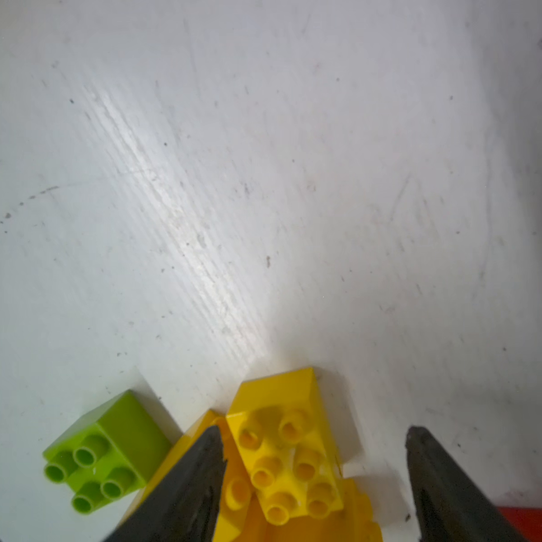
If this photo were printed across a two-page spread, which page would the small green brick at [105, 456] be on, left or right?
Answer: left
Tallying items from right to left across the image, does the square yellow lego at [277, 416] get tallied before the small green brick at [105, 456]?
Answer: yes
